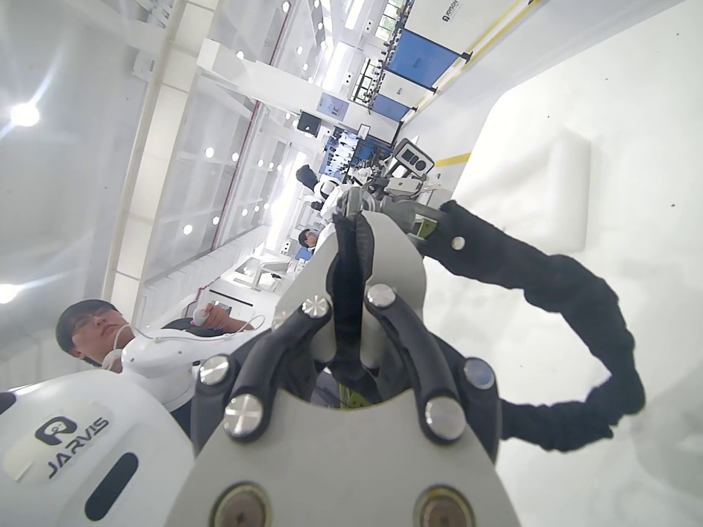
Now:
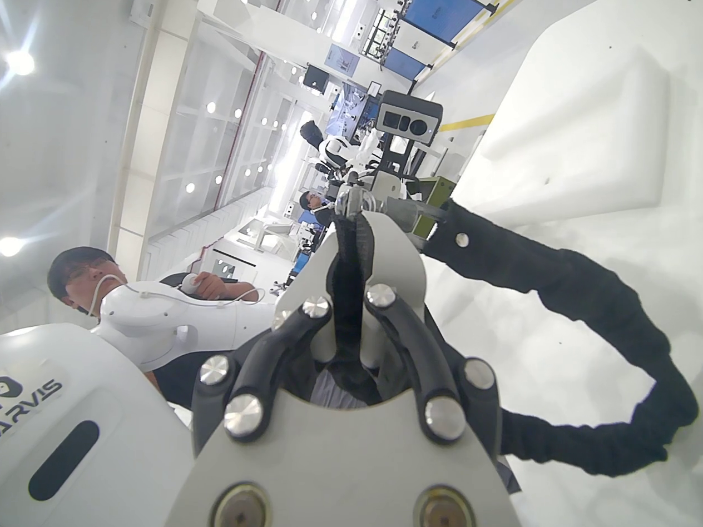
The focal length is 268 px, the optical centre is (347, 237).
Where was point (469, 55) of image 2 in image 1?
[450, 98]
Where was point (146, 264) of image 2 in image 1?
[141, 308]
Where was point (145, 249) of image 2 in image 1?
[141, 293]
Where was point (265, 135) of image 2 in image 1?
[261, 176]
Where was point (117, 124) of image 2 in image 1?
[118, 170]
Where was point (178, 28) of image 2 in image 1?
[179, 81]
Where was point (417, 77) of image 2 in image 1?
[403, 119]
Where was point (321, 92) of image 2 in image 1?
[314, 134]
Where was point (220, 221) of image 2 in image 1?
[217, 261]
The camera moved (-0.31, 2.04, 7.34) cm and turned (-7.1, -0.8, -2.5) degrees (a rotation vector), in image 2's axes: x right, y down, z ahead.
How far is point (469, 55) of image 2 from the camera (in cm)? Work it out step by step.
Same point in image 1: (450, 98)
Lens distortion: too large to triangulate
Depth by eye ~ 357.5 cm
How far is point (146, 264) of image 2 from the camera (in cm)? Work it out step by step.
Same point in image 1: (141, 308)
Lens distortion: too large to triangulate
Depth by eye ~ 470.3 cm
